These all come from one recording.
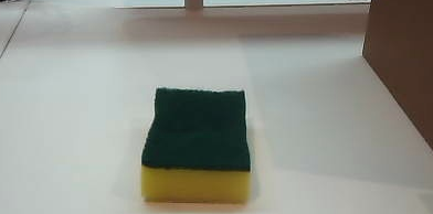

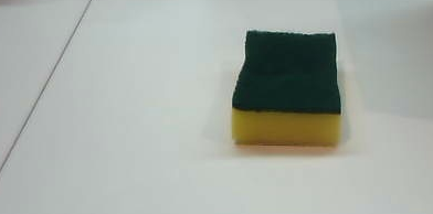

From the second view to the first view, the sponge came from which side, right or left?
right
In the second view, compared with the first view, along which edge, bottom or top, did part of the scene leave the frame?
top
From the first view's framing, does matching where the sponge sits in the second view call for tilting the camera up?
no
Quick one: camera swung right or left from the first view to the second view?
left
